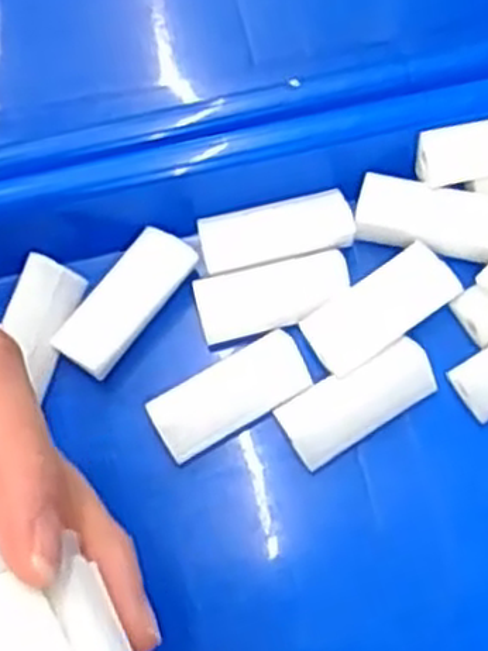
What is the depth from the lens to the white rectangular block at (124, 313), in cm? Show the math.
Edges: (177, 237), (74, 363)
Real size across the line of sight ≈ 4.8 cm
Apparent size = sqrt((177 - 74)^2 + (363 - 237)^2) = 163 px
Focal length ≈ 920 px
Distance = focal length * real size / apparent size = 920 * 4.8 / 163 = 27.1 cm
